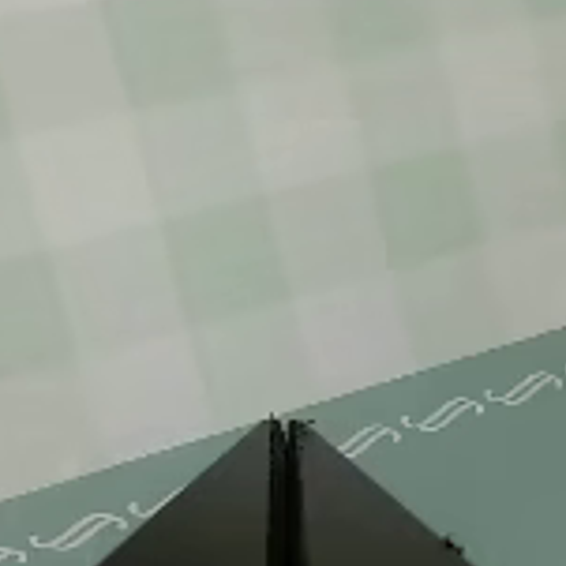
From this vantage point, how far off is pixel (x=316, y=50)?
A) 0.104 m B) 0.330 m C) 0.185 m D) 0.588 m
B)
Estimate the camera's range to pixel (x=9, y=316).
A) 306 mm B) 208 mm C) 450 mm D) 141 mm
A)
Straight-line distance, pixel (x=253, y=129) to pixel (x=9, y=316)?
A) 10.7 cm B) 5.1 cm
A)
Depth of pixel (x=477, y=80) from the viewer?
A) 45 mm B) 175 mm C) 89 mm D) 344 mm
D)
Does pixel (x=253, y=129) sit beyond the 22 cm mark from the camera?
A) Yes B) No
A)
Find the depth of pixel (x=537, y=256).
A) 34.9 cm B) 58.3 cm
A)
